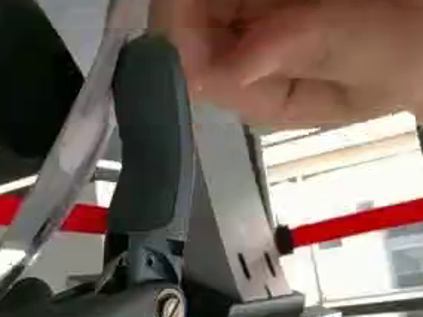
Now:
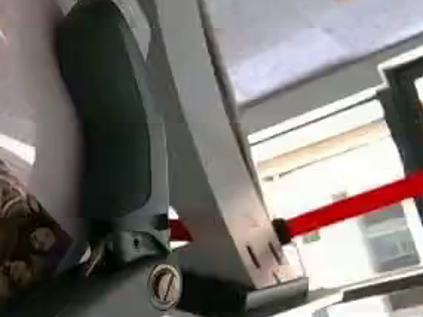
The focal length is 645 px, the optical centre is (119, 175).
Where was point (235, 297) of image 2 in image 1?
[220, 308]
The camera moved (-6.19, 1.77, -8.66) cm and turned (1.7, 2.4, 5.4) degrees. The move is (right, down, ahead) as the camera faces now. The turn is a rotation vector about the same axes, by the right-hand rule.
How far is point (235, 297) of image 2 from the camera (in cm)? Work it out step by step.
Match in image 1: (220, 308)
Lens distortion: small
With the camera's turn undone = (220, 308) rotated by (-1.7, -2.4, -5.4) degrees = (206, 318)
Parallax in x = 206 - 235 = -29 px
Pixels from centre = 206 - 119 = 87 px
Depth = (focal length × move right - pixels from centre × move ahead) / parallax = (645 × (-6.19) - 87 × (-8.66)) / (-29) = (-3992.55 - (-753.42)) / (-29) = -3239.13 / (-29) = 111.7 cm
